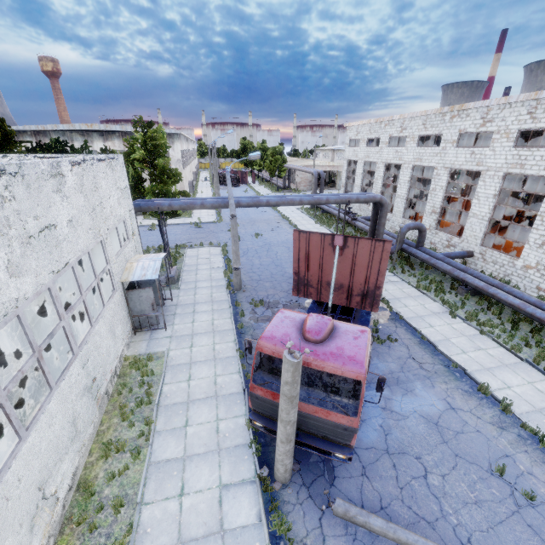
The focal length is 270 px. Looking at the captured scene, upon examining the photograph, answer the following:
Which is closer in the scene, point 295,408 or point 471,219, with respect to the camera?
point 295,408

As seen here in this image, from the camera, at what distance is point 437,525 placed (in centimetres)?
663

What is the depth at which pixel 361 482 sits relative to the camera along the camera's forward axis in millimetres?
7484

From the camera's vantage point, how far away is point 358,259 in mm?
8742

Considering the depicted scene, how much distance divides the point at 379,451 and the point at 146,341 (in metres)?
10.5

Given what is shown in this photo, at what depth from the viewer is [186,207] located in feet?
54.1

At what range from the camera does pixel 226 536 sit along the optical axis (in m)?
6.42

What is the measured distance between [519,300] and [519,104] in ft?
40.9

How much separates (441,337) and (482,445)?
5561 mm

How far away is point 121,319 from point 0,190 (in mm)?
7323

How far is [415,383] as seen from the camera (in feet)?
34.9

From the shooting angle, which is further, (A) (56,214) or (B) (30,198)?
(A) (56,214)

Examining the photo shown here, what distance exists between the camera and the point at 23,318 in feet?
19.7

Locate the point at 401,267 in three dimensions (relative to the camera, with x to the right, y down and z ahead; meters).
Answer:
(9.83, -0.36, 20.77)

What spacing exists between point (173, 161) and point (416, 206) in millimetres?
29738

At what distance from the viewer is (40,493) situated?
6.00 m

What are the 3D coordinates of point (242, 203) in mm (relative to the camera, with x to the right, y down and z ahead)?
(-1896, -4354, 17094)

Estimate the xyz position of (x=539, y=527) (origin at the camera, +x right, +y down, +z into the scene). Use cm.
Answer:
(648, 619, 661)

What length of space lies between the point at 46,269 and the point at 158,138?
16.1 meters

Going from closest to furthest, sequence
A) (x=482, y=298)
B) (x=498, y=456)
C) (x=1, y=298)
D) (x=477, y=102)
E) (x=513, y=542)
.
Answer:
(x=1, y=298)
(x=513, y=542)
(x=498, y=456)
(x=482, y=298)
(x=477, y=102)

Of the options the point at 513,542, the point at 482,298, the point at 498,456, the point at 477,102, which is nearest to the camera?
the point at 513,542

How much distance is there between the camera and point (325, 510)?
22.6 ft

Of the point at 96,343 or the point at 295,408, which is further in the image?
the point at 96,343
